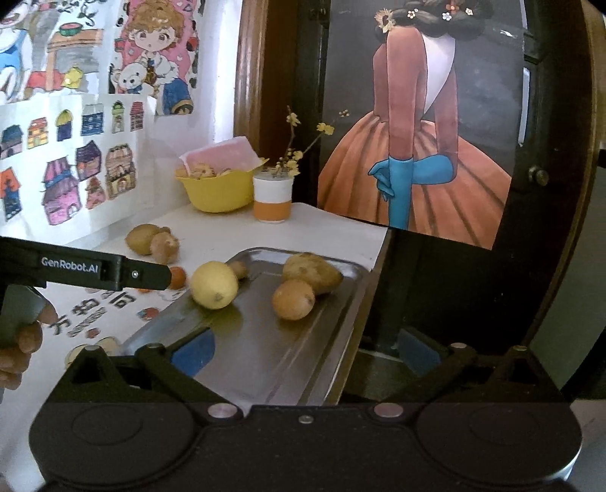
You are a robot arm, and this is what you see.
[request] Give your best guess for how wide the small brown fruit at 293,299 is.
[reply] 4.8 centimeters
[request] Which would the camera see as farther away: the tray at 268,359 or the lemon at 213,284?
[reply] the lemon
